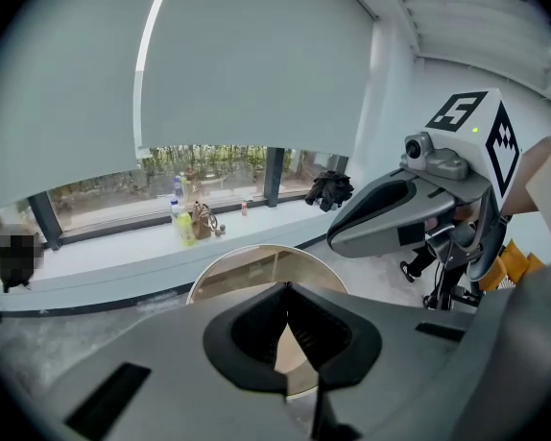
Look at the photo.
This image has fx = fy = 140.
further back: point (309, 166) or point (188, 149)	point (309, 166)
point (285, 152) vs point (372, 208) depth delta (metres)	1.10
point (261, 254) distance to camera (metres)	0.76
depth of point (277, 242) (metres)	1.21
